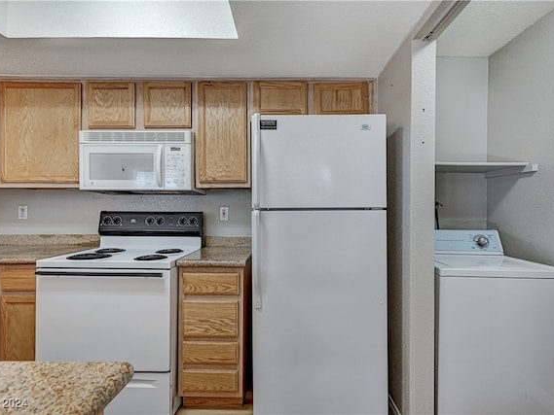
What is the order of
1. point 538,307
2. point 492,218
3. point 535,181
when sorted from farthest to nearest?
point 492,218 > point 535,181 > point 538,307

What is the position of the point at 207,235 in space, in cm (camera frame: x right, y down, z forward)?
(-54, 22, 266)

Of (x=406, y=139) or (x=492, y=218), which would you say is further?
(x=492, y=218)

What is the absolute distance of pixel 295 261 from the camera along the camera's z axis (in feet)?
5.88

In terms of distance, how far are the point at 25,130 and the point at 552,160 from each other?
11.1 feet

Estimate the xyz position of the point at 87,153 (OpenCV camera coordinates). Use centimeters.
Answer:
(-129, -37, 231)

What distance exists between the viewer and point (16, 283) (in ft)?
6.93

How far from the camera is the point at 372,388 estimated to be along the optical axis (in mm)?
1780

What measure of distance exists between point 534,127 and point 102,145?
2737 millimetres

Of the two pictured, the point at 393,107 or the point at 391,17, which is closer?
the point at 391,17

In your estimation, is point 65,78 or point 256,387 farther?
point 65,78

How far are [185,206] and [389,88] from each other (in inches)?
67.4

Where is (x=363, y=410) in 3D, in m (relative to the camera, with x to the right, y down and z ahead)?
(0.46, 1.08, 1.78)

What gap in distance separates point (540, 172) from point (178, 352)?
2.36 meters

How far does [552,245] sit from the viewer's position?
1.83m

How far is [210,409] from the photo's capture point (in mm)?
2027

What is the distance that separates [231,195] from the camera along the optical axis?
267 cm

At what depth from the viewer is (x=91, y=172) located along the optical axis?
2317mm

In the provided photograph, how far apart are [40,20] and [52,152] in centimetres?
91

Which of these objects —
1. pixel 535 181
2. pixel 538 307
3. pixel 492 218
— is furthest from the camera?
pixel 492 218

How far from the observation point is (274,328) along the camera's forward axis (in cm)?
180

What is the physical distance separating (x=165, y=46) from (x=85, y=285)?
1.43 meters

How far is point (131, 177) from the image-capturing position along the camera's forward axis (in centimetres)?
231
